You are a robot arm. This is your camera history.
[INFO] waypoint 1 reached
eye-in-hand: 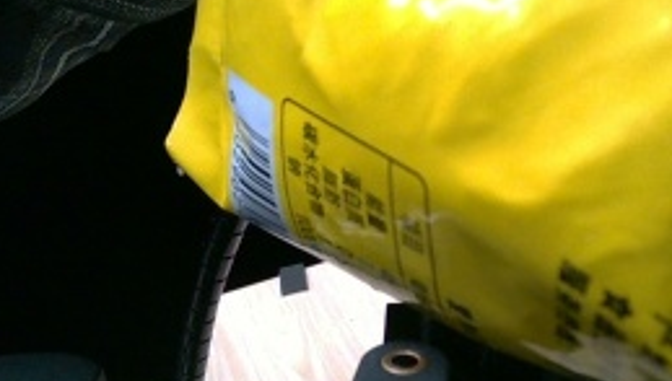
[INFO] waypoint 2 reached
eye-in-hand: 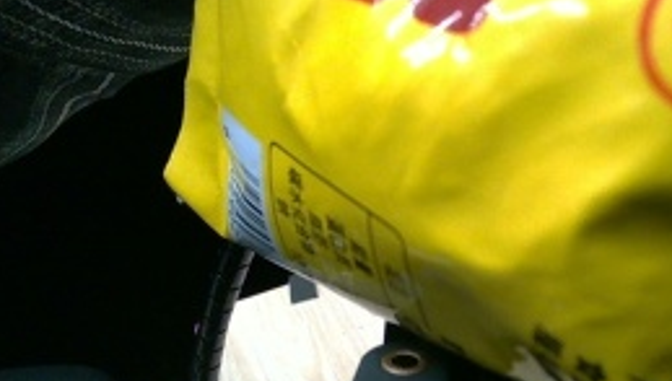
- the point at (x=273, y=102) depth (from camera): 7 cm.
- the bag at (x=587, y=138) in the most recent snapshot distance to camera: 5 cm.
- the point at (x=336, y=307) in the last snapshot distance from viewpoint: 42 cm.
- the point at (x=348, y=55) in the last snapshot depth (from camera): 6 cm.
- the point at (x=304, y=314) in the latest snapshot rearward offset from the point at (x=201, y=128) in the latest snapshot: 33 cm.
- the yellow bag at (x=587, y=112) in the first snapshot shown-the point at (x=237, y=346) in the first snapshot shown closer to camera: The yellow bag at (x=587, y=112) in the first snapshot shown.
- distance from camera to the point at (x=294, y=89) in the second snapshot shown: 7 cm.
